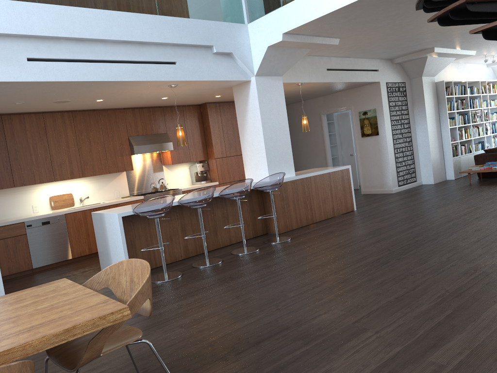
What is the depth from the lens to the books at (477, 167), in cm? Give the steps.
Edge pixels: (468, 167), (484, 166)
Actual size across the line of sight ≈ 35.7 cm
Size in pixels = √((484 - 468)² + (167 - 166)²) = 16 px
Focal length ≈ 430 px
Distance from the camera = focal length × actual size / size in pixels = 430 × 35.7 / 16 = 959.4 cm
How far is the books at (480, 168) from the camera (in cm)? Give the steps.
Edge pixels: (470, 168), (492, 167)
Actual size across the line of sight ≈ 48.4 cm
Size in pixels = √((492 - 470)² + (168 - 167)²) = 22 px
Distance from the camera = focal length × actual size / size in pixels = 430 × 48.4 / 22 = 946.0 cm
